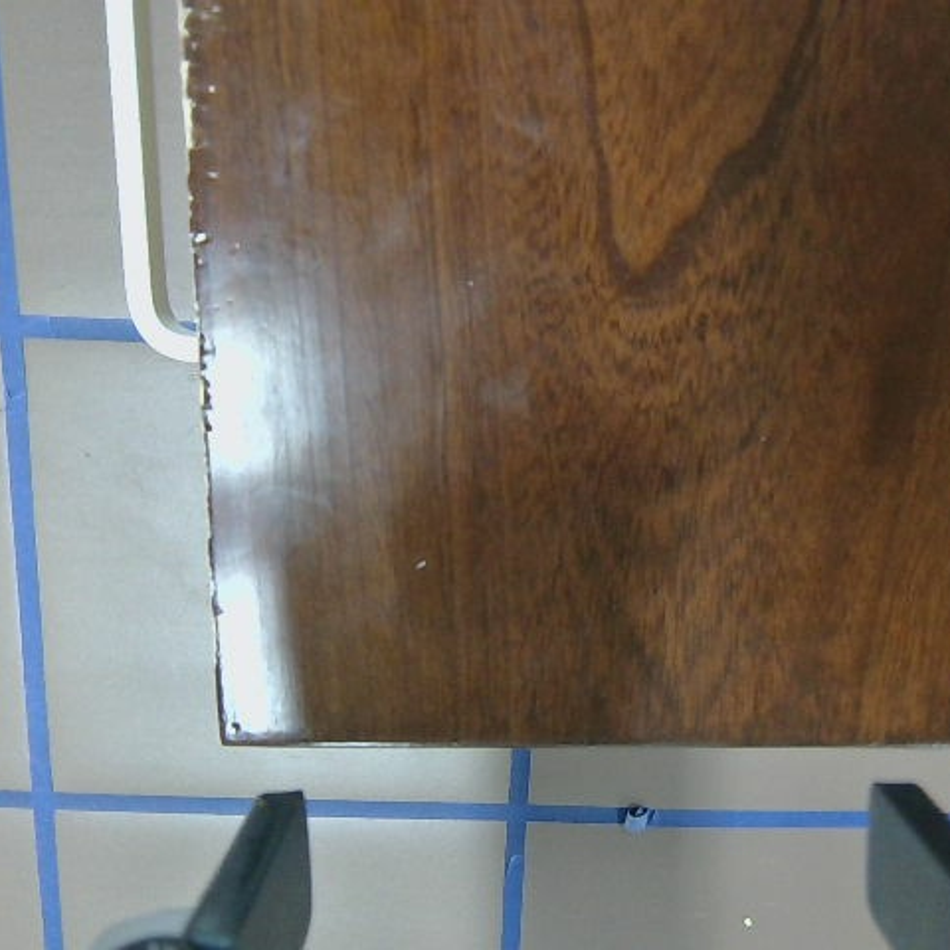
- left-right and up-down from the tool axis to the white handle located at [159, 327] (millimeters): left 114, up 89
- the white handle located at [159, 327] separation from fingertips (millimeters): 185
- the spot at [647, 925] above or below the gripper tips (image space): below
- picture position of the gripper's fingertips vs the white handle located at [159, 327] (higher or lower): lower
